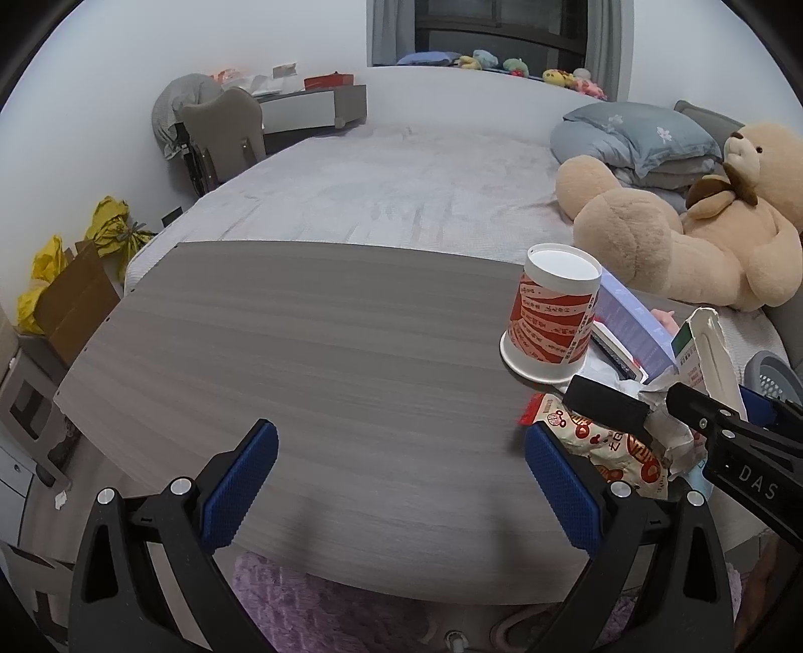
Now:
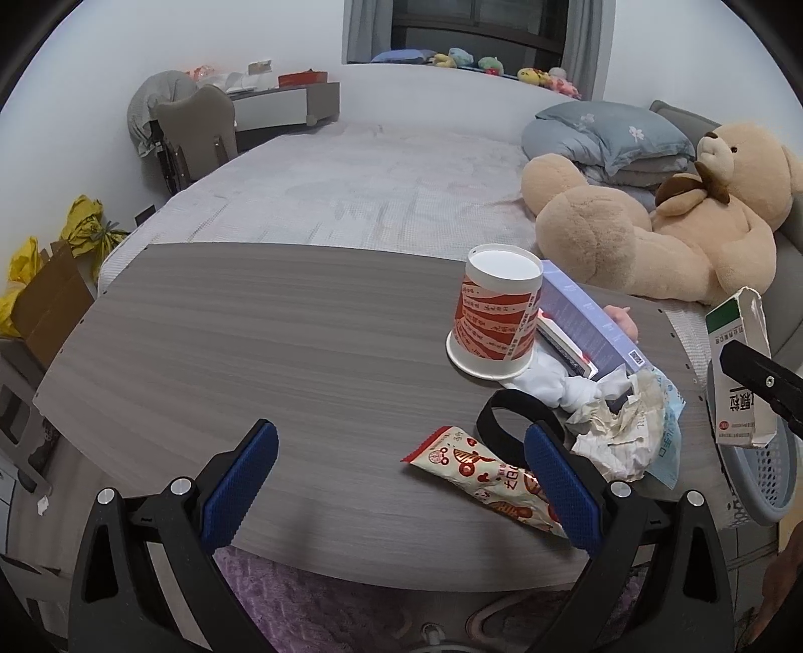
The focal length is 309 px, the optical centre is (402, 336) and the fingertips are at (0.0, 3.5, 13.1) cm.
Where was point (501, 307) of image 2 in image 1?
[563, 308]
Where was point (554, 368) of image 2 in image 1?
[606, 373]
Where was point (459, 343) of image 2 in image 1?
[515, 346]
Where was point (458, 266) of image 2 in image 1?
[504, 268]
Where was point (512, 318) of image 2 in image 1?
[572, 320]
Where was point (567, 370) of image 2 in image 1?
[619, 374]
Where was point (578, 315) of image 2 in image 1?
[629, 319]
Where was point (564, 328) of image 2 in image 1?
[615, 332]
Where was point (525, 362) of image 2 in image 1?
[579, 366]
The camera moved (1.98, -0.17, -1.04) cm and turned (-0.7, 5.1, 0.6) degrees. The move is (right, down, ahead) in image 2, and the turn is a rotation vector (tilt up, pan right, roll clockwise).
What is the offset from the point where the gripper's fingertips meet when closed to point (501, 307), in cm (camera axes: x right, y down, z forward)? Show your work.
Match in image 1: (563, 308)
Lens distortion: too large to triangulate
Depth by eye ≈ 18.9 cm
Right of the camera ≈ 6.3 cm
Down from the camera ≈ -1.8 cm
Offset = (right, down, depth) - fingertips = (6.3, -1.8, 18.9) - (0.0, 3.5, 13.1) = (6.3, -5.3, 5.8) cm
Between the fingers? no
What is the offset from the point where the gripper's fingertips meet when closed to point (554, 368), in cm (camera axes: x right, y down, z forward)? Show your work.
Match in image 1: (606, 373)
Lens distortion: too large to triangulate
Depth by eye ≈ 22.4 cm
Right of the camera ≈ 12.1 cm
Down from the camera ≈ 2.6 cm
Offset = (right, down, depth) - fingertips = (12.1, 2.6, 22.4) - (0.0, 3.5, 13.1) = (12.1, -0.9, 9.3) cm
Between the fingers? no
